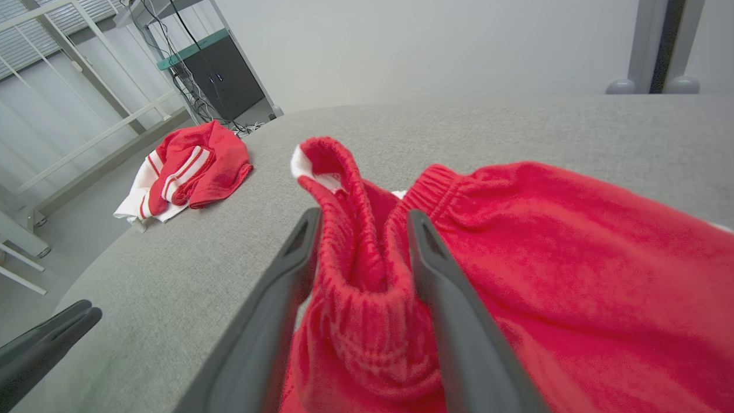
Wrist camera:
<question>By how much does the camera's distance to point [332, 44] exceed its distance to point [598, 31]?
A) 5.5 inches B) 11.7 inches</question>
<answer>B)</answer>
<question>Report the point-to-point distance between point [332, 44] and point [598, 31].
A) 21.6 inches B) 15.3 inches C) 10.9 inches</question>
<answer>A)</answer>
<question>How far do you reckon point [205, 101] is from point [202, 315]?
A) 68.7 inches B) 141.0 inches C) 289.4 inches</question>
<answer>A)</answer>
